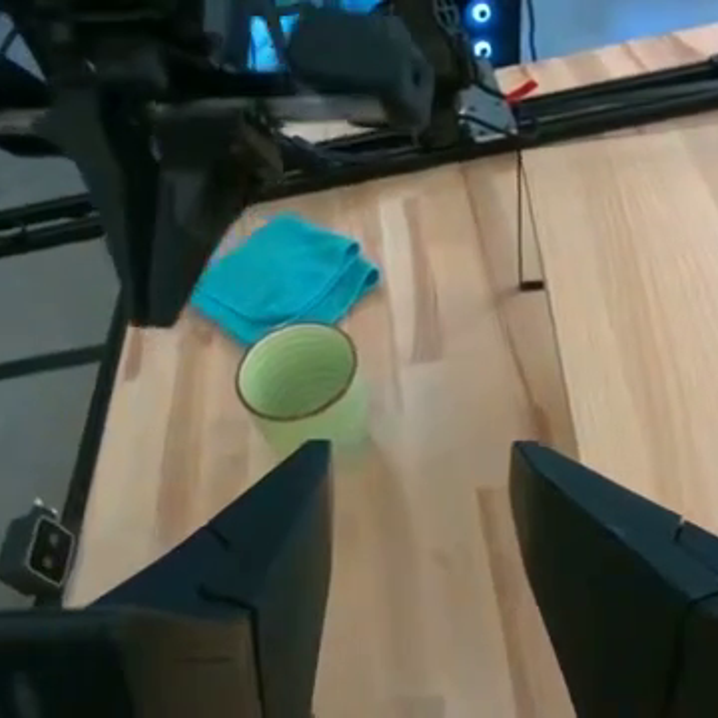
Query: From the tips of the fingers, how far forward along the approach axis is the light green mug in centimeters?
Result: 35 cm
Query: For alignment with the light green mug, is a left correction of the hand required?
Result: yes
